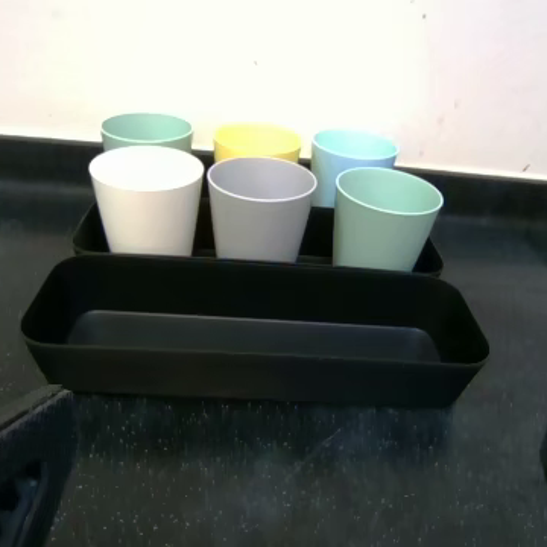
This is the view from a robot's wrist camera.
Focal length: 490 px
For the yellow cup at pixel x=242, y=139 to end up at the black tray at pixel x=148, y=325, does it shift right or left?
left

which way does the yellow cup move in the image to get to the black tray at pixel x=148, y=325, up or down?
down

